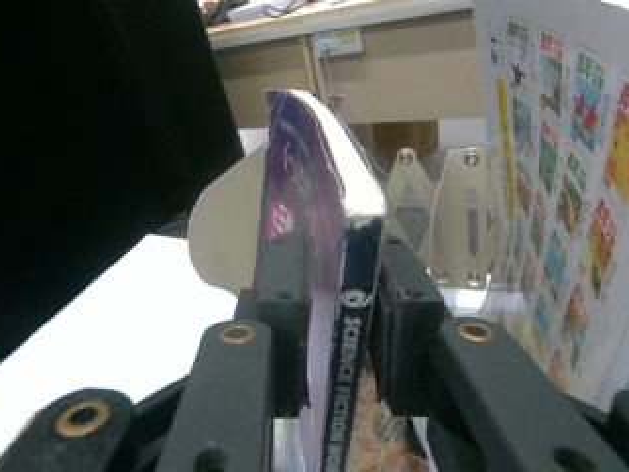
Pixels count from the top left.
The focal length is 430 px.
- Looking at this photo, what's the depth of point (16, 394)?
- 16.0 in
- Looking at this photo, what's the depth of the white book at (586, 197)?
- 6.0 in
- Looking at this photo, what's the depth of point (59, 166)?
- 49.8 in
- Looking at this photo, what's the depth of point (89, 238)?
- 54.5 in
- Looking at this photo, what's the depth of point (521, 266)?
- 9.8 in
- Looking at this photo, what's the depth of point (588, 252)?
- 5.9 in
